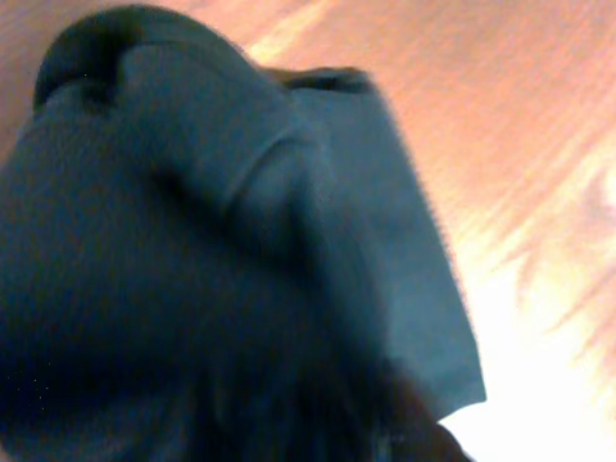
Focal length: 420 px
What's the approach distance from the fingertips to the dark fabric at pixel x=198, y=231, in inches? about 3.7 inches
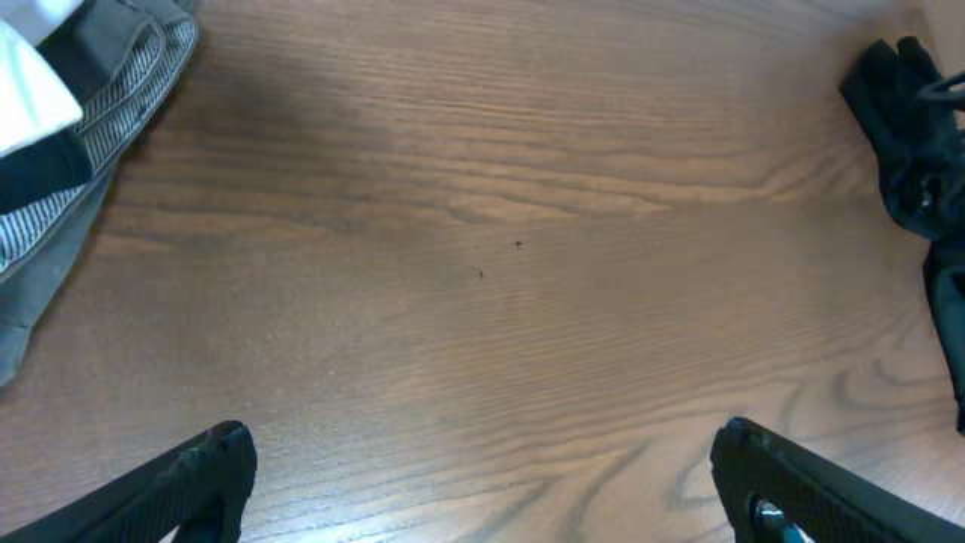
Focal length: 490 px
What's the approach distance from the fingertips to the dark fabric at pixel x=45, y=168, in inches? about 4.2 inches
